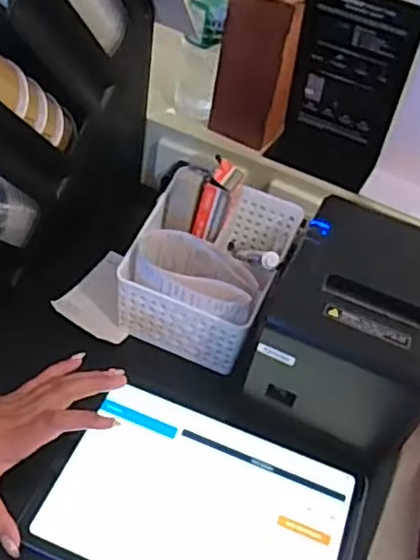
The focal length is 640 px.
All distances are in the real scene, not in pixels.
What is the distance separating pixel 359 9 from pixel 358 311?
34.0 cm

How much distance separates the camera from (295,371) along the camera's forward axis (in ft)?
1.725

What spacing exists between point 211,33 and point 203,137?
114 millimetres

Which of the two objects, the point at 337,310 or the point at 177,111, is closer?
the point at 337,310

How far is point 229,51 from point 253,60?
3.3 centimetres

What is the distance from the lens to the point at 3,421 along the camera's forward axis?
0.488 metres

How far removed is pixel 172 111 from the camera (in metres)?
0.834

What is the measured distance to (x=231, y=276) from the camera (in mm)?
583

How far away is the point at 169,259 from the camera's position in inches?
24.51

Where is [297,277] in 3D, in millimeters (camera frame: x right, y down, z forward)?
(70, -1, 523)

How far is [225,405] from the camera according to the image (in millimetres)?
591

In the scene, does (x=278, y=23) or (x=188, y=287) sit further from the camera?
(x=278, y=23)

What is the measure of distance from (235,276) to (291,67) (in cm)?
30.2

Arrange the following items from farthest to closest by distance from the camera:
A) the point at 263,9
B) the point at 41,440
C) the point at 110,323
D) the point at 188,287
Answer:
the point at 263,9, the point at 110,323, the point at 188,287, the point at 41,440

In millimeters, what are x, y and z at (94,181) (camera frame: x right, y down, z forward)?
(-152, -128, 846)

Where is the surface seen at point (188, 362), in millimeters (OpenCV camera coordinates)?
(-20, 79, 605)

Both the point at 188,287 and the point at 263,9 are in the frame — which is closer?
the point at 188,287

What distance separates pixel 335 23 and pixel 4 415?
1.675 feet

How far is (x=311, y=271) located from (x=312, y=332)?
0.052 meters

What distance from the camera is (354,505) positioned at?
52.2cm

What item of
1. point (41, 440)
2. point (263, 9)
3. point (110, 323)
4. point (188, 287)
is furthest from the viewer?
point (263, 9)

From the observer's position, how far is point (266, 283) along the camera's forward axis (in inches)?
22.73

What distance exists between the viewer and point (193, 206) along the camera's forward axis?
0.622m
